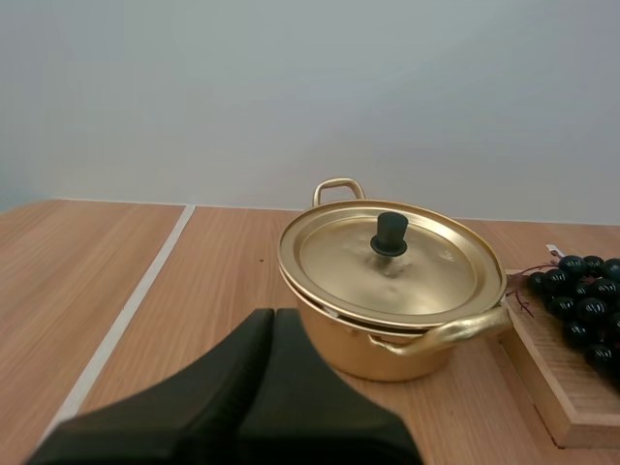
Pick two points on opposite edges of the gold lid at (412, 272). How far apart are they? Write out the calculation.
Real size: about 16.6 cm
Edges: (289, 225), (495, 304)
Size in pixels = sqrt((495 - 289)^2 + (304 - 225)^2) = 221 px
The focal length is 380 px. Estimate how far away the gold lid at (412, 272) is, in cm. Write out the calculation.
Depth = focal length * real size / size in pixels = 380 * 16.6 / 221 = 28.5 cm
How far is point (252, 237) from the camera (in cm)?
43.7
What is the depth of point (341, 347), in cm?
25.6
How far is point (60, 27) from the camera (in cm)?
38.8
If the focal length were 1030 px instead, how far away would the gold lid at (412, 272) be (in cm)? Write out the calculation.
Depth = focal length * real size / size in pixels = 1030 * 16.6 / 221 = 77.4 cm
